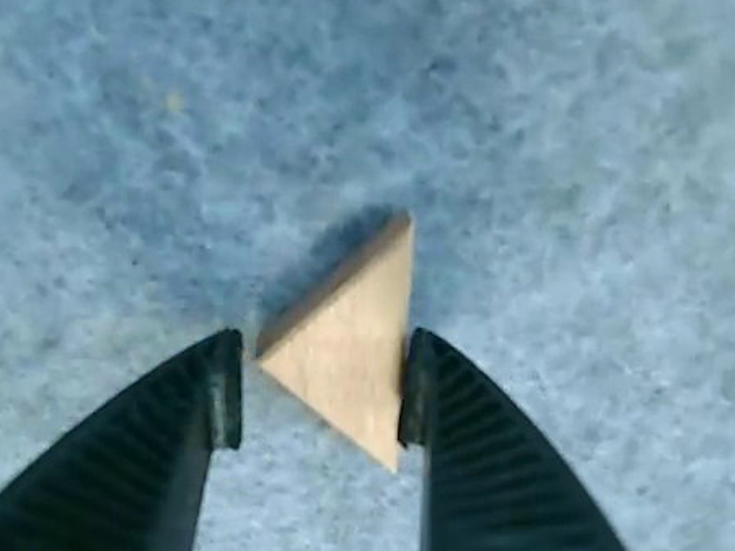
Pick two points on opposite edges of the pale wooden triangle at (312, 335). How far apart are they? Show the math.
True span: about 2.4 cm
Opposite edges: (260, 332), (404, 342)
Span in pixels = sqrt((404 - 260)^2 + (342 - 332)^2) = 144 px
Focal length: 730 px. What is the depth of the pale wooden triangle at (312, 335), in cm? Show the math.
Depth = focal length * true span / span in pixels = 730 * 2.4 / 144 = 12.2 cm
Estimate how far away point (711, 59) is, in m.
0.110
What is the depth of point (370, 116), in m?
0.112
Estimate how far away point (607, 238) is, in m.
0.120
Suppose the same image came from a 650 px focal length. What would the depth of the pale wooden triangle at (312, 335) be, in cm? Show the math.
Depth = focal length * true span / span in pixels = 650 * 2.4 / 144 = 10.8 cm
